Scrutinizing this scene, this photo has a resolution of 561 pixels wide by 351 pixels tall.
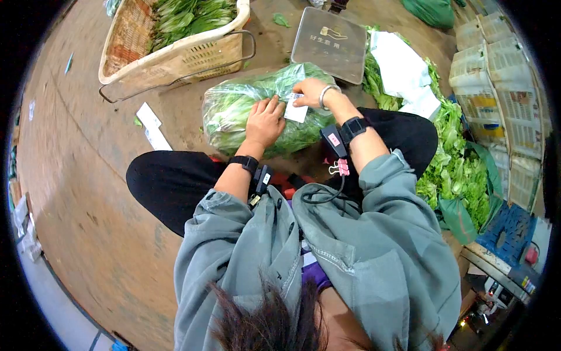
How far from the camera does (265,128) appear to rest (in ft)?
1.345

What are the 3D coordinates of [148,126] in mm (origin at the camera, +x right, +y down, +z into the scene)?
(-590, -217, 599)

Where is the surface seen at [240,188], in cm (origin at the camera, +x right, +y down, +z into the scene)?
(-8.4, 2.4, 34.6)

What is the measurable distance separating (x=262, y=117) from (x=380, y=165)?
0.915 feet

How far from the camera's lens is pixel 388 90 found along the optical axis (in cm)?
66.4

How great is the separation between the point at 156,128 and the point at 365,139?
77.6cm

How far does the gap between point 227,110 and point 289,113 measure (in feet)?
0.519

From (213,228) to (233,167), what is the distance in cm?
14.4

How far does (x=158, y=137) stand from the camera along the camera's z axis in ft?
2.024

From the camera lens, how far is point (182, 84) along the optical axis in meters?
0.564

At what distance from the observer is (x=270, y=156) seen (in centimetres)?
48.2

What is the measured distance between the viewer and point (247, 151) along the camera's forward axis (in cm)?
38.4

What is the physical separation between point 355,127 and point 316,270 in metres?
0.258

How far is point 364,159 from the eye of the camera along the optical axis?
31.4cm

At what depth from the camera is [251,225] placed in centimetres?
25.9

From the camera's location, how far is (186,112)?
626 millimetres

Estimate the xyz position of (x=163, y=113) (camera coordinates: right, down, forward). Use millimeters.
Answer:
(-508, -267, 604)
